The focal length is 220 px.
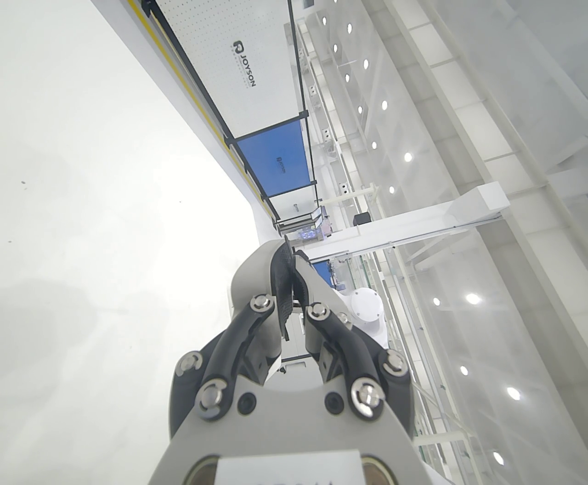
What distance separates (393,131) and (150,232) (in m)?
5.343

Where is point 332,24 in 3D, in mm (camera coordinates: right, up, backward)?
(978, 5580, -4857)

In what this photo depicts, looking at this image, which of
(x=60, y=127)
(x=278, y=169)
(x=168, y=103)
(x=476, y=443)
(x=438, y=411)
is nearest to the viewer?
(x=60, y=127)

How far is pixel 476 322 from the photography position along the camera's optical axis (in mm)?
3578

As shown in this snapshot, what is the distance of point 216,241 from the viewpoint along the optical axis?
44.9 centimetres

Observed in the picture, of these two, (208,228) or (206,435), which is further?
(208,228)

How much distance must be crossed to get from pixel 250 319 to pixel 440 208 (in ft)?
14.393

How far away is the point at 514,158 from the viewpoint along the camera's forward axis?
2912mm

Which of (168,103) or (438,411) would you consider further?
(438,411)

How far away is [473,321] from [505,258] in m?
1.240

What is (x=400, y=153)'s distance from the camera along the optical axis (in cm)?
430.3

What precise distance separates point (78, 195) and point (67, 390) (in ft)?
0.554

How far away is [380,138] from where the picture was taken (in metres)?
4.688

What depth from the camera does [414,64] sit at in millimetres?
3679

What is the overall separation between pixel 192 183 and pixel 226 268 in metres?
0.190

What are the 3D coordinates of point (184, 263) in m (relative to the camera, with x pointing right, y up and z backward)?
(-0.170, -0.012, -0.326)

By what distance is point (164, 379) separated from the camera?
0.768 ft

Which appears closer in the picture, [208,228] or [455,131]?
[208,228]

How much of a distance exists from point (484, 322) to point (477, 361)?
0.801 metres

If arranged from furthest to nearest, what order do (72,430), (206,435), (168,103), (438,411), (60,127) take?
(438,411)
(168,103)
(60,127)
(72,430)
(206,435)

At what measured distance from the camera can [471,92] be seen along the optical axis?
3120mm

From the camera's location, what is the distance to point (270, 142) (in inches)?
104.79

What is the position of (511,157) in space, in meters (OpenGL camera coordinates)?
(3.198, 1.442, -2.921)
